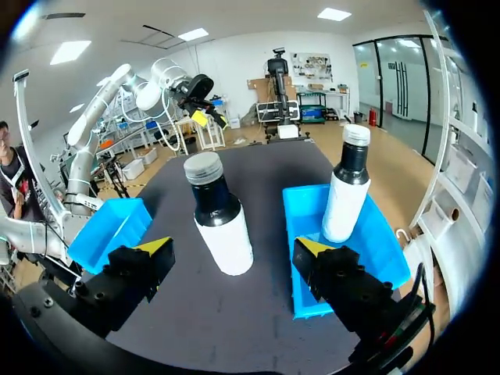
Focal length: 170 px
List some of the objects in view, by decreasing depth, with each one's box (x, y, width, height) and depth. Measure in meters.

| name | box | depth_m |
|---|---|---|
| cardboard box | [248, 77, 49, 26] | 3.349 |
| white pegboard | [291, 52, 42, 29] | 3.117 |
| black trash can | [354, 112, 9, 12] | 3.081 |
| white plastic bin | [142, 148, 16, 18] | 2.887 |
| red fire extinguisher | [369, 108, 8, 19] | 2.792 |
| black trash can | [184, 137, 14, 18] | 2.762 |
| white plastic bin | [123, 159, 22, 21] | 2.462 |
| black and white bottle | [323, 124, 48, 119] | 0.193 |
| black and white bottle | [184, 152, 69, 124] | 0.184 |

